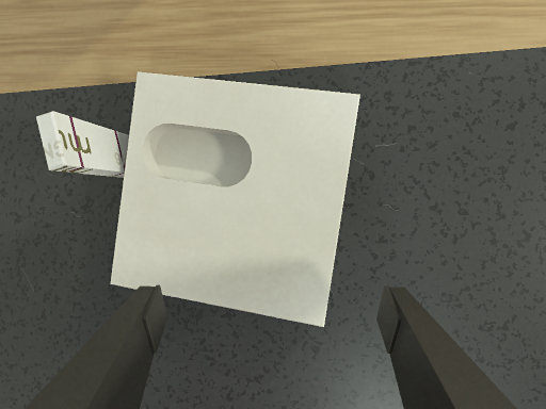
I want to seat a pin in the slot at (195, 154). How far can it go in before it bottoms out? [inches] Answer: 0.5
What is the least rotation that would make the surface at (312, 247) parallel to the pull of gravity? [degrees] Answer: 90
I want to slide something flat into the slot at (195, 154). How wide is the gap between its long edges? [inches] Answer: 1.0
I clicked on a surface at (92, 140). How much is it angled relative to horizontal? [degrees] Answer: 90
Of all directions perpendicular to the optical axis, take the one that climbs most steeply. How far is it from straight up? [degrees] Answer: 81
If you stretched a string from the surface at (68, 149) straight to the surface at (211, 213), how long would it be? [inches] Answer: 2.4
